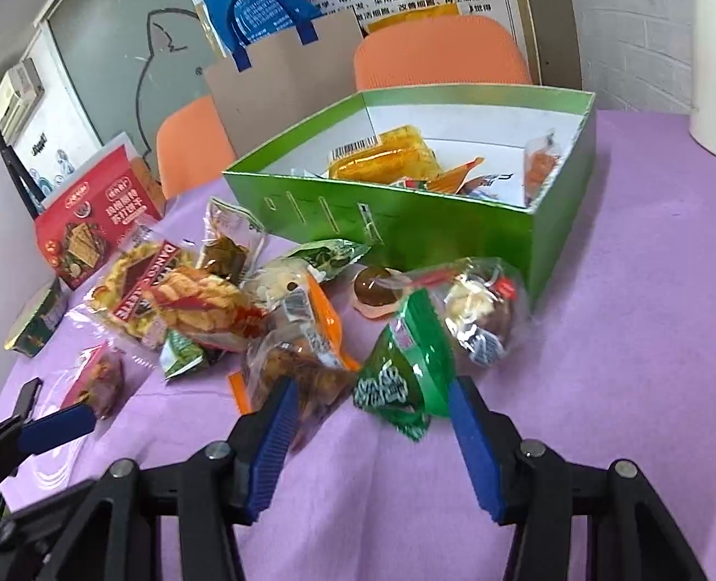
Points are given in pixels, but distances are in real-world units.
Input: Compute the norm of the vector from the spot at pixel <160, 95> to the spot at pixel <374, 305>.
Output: 54.4 in
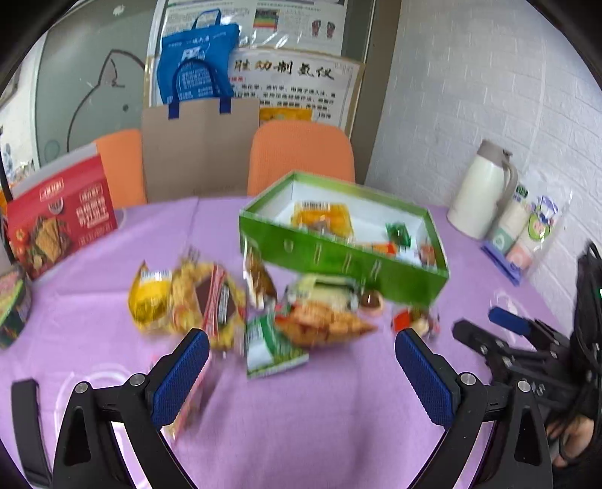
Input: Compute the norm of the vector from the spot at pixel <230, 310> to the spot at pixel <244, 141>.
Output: 27.1 in
